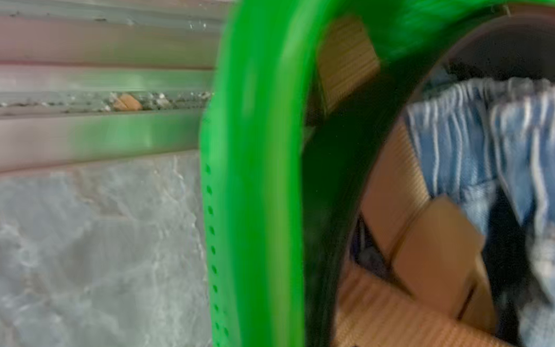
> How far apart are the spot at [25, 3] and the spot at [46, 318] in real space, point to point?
11.3 cm.
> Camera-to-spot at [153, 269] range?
15.6 cm.
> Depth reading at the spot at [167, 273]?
16.0 cm.
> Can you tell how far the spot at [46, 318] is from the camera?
13.6 cm.
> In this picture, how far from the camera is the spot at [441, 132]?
13.7 cm.
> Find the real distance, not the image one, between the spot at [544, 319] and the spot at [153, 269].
16.8 cm.
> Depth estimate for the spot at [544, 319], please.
14.4 cm.
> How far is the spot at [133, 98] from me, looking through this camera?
15.3 cm.
